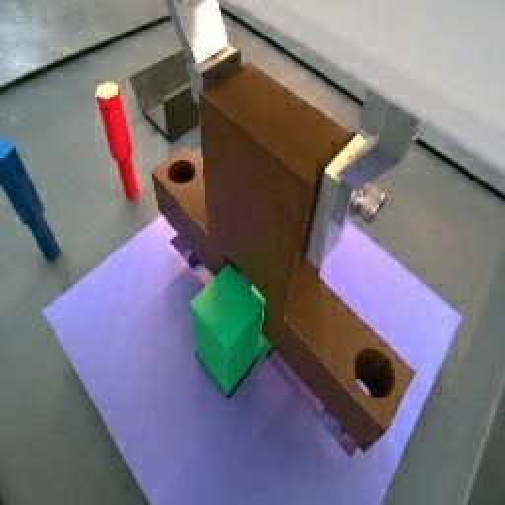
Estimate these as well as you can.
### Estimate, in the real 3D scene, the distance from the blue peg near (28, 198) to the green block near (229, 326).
8.3 in.

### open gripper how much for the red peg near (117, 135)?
0.8 in.

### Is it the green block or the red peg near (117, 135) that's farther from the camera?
The red peg.

